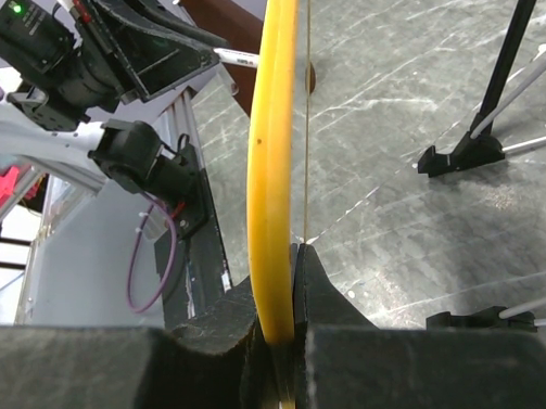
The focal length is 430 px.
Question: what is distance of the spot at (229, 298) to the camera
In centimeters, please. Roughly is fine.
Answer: 10 centimeters.

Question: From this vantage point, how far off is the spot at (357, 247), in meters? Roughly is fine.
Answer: 0.42 meters.

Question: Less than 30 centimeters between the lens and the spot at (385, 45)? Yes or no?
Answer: No.

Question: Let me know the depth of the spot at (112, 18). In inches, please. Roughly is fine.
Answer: 15 inches.

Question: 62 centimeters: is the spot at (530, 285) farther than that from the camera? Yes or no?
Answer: No.

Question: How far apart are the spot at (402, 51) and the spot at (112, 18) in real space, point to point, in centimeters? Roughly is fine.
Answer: 33 centimeters.

